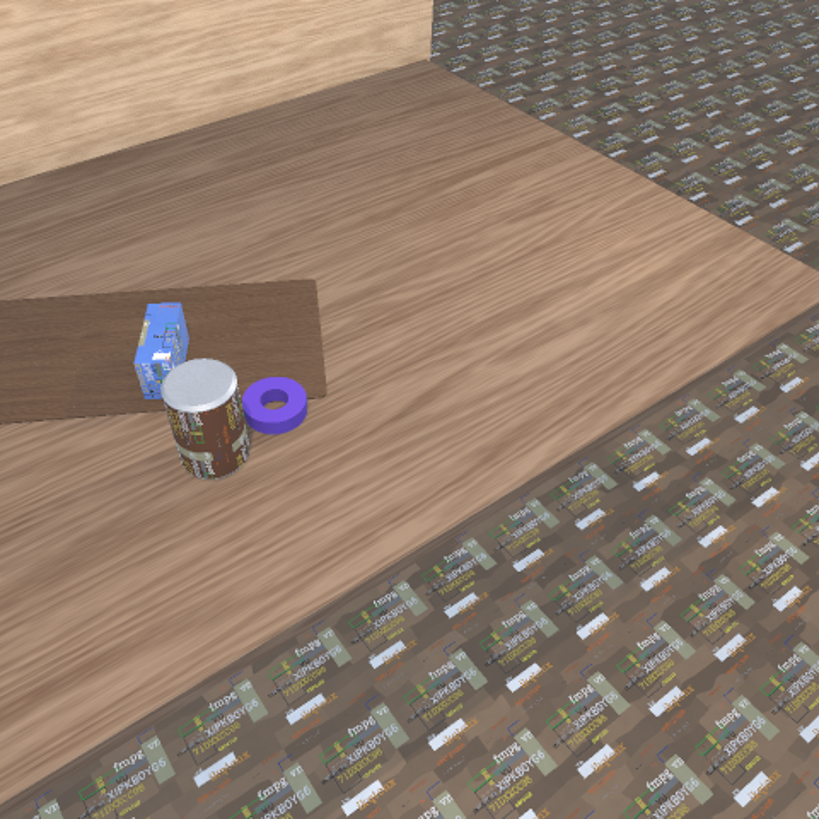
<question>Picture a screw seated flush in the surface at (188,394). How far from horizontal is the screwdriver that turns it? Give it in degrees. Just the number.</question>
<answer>90</answer>
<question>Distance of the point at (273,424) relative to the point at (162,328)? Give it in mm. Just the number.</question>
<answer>179</answer>
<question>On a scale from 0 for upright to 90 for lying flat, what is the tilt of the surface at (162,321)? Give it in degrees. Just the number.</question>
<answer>90</answer>
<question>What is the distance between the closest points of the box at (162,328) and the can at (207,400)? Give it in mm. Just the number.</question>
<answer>61</answer>
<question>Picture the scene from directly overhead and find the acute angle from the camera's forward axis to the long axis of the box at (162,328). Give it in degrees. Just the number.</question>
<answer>7</answer>
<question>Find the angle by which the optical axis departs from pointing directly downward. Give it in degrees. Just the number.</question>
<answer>44</answer>
